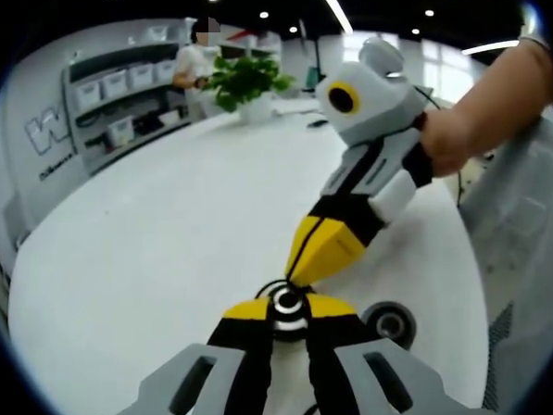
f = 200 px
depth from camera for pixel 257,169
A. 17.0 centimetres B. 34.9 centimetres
B.
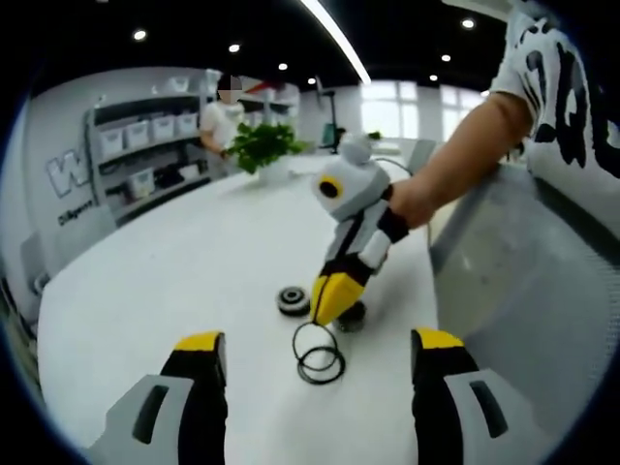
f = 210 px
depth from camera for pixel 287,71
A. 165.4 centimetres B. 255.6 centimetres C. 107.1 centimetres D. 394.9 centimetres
D.
